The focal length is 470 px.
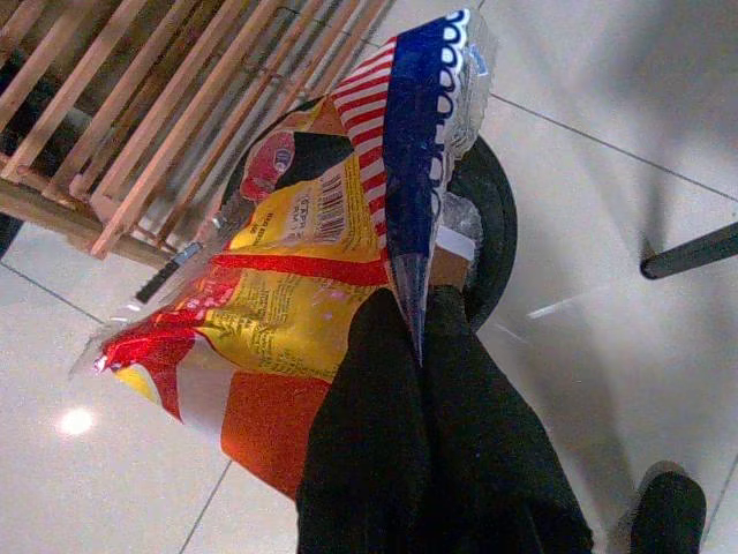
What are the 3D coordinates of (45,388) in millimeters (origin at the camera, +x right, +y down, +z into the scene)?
(-449, 153, 642)

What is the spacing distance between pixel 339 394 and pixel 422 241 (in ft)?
0.10

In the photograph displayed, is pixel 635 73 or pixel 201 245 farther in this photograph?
pixel 635 73

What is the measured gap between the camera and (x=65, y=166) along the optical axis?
0.45m

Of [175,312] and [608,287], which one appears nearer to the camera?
[175,312]

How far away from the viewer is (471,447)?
0.06 metres

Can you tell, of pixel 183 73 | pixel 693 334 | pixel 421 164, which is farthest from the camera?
pixel 693 334

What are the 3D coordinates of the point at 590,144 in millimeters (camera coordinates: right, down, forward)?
(305, -184, 653)

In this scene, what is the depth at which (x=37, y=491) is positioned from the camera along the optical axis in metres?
0.62

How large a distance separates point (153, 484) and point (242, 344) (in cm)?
59.5

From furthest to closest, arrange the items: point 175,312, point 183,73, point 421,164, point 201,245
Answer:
point 183,73 → point 201,245 → point 175,312 → point 421,164

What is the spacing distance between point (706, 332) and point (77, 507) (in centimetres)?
84.3

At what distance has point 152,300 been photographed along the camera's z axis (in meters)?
0.19

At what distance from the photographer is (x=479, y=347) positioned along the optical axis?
0.07 metres

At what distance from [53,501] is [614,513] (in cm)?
71.5

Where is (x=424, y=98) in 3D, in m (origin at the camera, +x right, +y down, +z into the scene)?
(0.012, -0.039, 0.104)

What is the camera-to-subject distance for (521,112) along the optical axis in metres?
0.67

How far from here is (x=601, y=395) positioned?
586 millimetres

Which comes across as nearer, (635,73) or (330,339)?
(330,339)

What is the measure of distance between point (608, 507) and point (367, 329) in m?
0.64

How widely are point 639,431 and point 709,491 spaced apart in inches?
4.13

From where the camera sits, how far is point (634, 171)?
64.2 cm

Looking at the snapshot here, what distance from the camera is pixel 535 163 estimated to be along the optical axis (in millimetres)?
657
